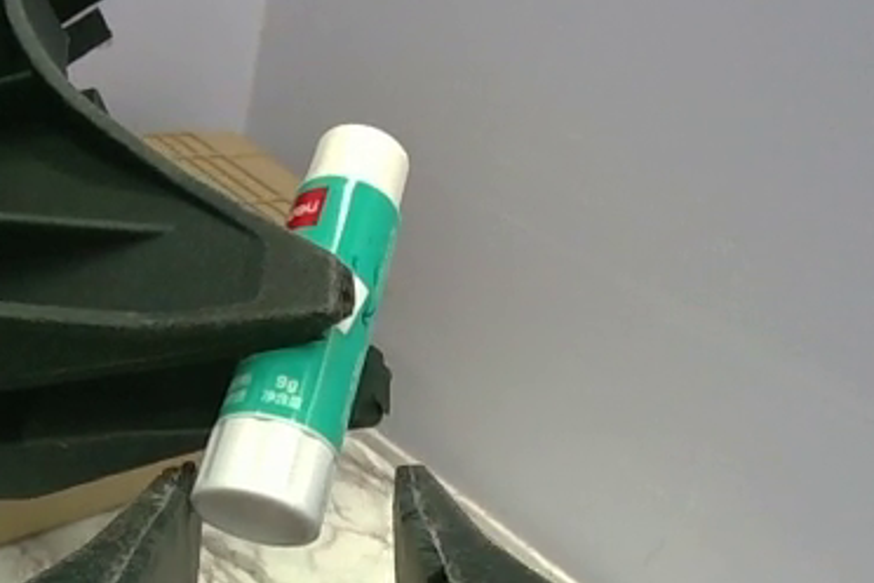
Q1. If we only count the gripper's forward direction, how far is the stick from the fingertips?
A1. 1.1cm

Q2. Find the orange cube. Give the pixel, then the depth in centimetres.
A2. I can't spot any orange cube.

